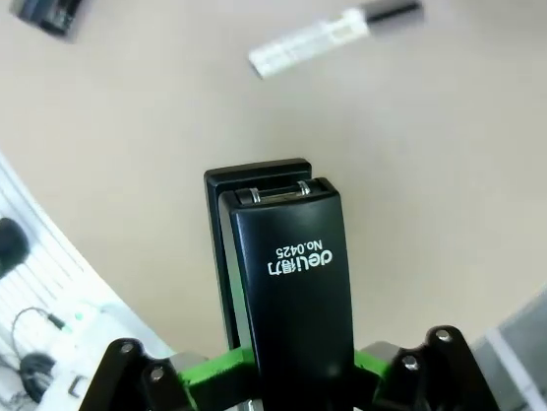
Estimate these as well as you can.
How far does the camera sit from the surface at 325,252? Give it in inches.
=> 4 in
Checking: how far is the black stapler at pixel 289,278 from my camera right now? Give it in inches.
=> 4 in
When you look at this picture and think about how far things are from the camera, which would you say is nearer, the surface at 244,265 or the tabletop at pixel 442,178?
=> the surface at 244,265
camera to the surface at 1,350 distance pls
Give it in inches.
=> 21 in
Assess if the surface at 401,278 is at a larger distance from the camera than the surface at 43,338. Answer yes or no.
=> no
